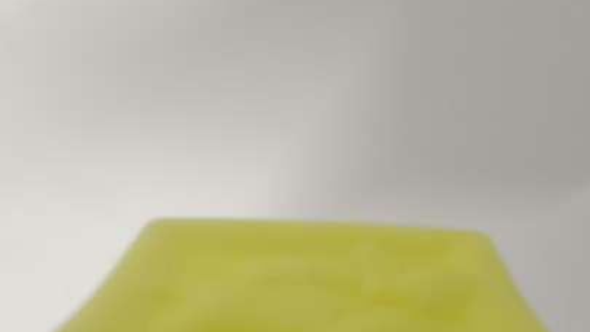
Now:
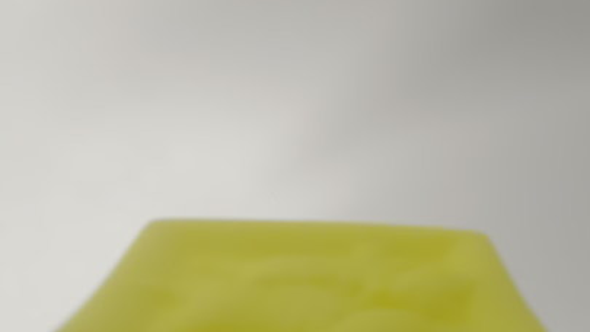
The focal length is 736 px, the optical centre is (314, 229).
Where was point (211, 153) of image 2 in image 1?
[176, 203]
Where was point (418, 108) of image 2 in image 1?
[451, 144]
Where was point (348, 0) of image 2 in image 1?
[358, 1]
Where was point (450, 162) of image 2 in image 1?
[493, 215]
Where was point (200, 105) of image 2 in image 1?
[159, 141]
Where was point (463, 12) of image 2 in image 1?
[514, 16]
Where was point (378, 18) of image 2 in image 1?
[398, 24]
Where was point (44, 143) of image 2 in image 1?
out of view
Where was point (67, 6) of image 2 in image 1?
out of view
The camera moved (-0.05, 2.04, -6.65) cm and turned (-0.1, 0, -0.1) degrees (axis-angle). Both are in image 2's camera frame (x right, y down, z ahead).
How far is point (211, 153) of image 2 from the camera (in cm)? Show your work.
In image 1: (176, 203)
Lens distortion: small
Without the rotation = (176, 203) rotated by (0.1, 0, 0.1) degrees = (176, 201)
Shift in y = 201 - 153 = 48 px
Pixels from centre = 201 - 229 = -28 px
Depth = (focal length · move down - pixels from centre · move ahead) / shift = (736 · 2.04 - (-28) · (-6.65)) / 48 = (1501.44 - 186.2) / 48 = 1315.24 / 48 = 27.4 cm
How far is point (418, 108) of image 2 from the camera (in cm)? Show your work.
In image 1: (451, 144)
Lens distortion: small
Without the rotation = (451, 144) rotated by (0.1, 0, 0.1) degrees = (451, 143)
Shift in y = 143 - 108 = 35 px
Pixels from centre = 143 - 229 = -86 px
Depth = (focal length · move down - pixels from centre · move ahead) / shift = (736 · 2.04 - (-86) · (-6.65)) / 35 = (1501.44 - 571.9) / 35 = 929.54 / 35 = 26.6 cm
